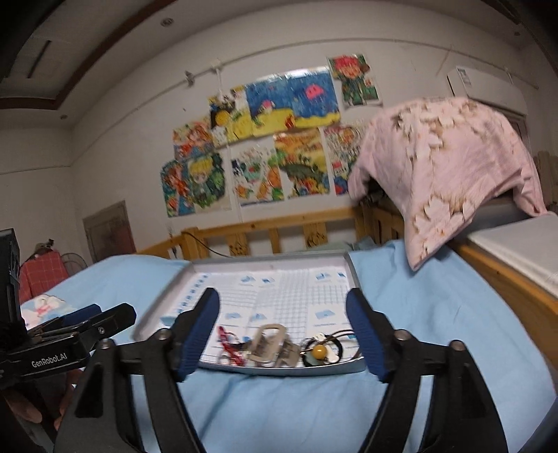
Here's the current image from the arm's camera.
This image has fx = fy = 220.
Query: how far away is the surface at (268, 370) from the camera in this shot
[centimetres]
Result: 20.2
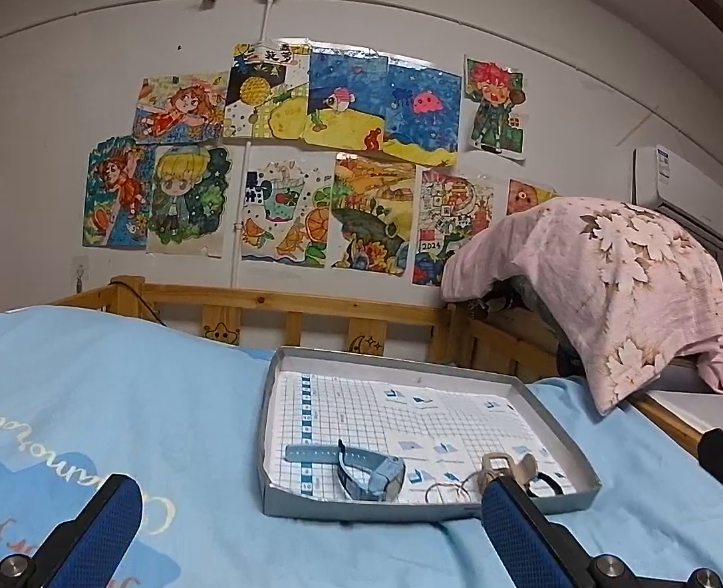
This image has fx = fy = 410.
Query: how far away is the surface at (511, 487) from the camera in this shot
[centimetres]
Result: 9.4
